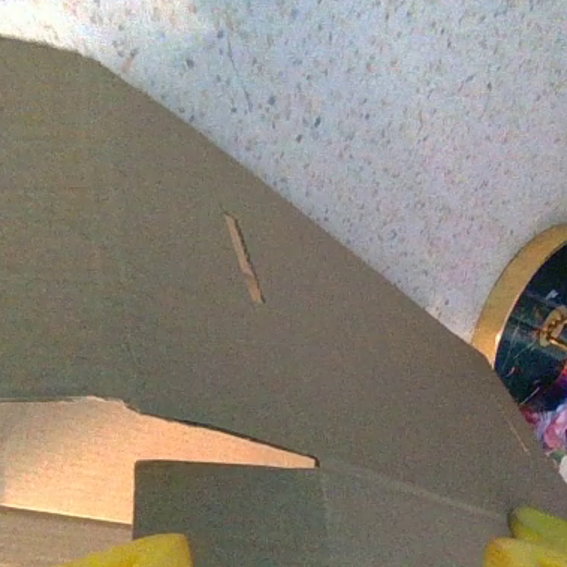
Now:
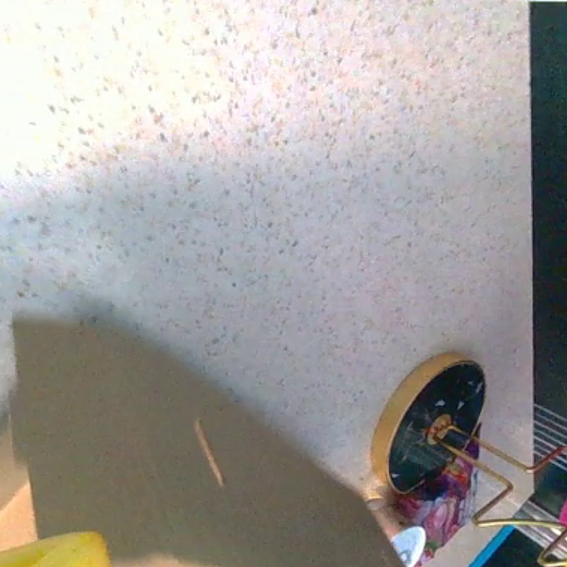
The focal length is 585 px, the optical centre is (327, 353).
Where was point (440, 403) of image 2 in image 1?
[552, 294]
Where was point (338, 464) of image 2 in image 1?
hidden
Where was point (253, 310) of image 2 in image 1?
hidden
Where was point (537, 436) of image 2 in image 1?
out of view
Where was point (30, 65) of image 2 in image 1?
out of view
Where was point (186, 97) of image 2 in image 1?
out of view
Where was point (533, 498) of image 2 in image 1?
out of view
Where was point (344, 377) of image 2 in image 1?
[422, 290]
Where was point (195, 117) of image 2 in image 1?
out of view
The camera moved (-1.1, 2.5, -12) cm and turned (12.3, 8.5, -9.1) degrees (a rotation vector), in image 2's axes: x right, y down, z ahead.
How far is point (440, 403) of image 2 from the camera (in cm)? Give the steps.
In image 1: (552, 294)
Lens distortion: small
Corrected for the turn = (552, 294) rotated by (-12.3, -8.5, 9.1) degrees = (455, 448)
Shift in y = 448 - 403 = 45 px
Pixels from centre = 448 - 353 = 95 px
Depth = (focal length * move down - pixels from centre * move ahead) / shift = (585 * 2.5 - 95 * (-12)) / 45 = (1462.5 - (-1140)) / 45 = 2602.5 / 45 = 57.8 cm
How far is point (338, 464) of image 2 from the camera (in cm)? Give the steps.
In image 1: hidden, so can't triangulate
Depth ≈ 54.1 cm
